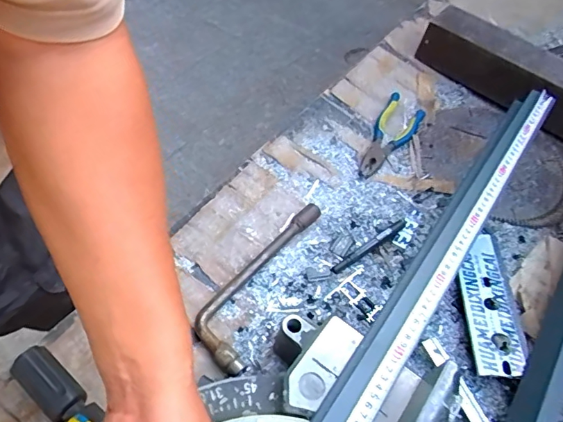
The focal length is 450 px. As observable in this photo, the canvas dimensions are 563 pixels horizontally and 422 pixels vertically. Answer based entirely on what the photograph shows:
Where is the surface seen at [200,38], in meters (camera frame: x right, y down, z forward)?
(-0.356, -0.755, 1.946)

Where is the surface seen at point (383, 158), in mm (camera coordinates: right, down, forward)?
(161, -83, 730)

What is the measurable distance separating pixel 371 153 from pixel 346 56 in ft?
4.300

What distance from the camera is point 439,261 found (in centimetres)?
51.8

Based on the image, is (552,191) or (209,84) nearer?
(552,191)

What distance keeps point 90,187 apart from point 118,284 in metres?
0.064

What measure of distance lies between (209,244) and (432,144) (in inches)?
16.50

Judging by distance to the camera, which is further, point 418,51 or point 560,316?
point 418,51

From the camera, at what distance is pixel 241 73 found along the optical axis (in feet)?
6.028

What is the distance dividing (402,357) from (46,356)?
1.159ft

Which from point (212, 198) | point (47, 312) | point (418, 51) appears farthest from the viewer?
point (418, 51)

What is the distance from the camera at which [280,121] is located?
1.790 meters

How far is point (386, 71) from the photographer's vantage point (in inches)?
33.31

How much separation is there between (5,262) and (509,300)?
2.049 feet

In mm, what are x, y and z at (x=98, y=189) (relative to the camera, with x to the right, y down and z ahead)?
(-116, -14, 279)

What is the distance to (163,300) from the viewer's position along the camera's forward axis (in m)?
0.298

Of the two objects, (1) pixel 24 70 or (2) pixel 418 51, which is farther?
(2) pixel 418 51

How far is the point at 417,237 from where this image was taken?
65.8cm

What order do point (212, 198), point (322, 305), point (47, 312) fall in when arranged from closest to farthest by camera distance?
point (322, 305) → point (212, 198) → point (47, 312)

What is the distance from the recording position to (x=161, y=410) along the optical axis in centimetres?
27.9

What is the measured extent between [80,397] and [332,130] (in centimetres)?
53.4

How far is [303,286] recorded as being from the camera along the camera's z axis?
58.5 cm

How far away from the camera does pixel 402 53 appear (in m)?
0.879
